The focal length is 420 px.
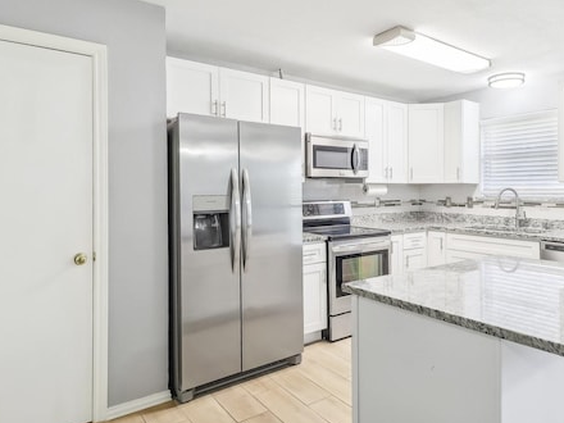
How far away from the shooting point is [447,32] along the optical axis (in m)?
2.94

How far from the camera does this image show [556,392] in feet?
4.53

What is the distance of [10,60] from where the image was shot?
229cm

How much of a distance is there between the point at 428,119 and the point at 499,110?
736 millimetres

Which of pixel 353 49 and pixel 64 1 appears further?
pixel 353 49

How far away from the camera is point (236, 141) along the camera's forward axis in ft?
9.41

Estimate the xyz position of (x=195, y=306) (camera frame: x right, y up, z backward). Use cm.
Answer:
(-54, -61, -274)

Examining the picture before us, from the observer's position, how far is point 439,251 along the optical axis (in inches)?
164

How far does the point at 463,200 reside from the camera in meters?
4.69

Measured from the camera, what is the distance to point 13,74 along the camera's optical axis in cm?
230

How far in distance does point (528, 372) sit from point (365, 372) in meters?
0.62

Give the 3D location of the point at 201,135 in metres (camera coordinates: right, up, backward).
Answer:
(-0.50, 0.48, -2.73)

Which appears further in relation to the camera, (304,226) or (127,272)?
(304,226)

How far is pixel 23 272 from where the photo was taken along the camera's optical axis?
7.71ft

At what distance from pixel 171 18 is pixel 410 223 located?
131 inches

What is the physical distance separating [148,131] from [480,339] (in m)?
2.19

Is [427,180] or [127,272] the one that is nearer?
[127,272]

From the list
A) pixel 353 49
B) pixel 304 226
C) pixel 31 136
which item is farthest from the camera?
pixel 304 226

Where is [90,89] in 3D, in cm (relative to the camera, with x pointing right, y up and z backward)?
(-106, 69, -248)

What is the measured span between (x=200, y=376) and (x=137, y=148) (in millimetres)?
1483

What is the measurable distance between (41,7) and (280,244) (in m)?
1.95

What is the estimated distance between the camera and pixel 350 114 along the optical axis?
13.6 feet

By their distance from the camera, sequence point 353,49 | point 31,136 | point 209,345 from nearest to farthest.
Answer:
point 31,136, point 209,345, point 353,49
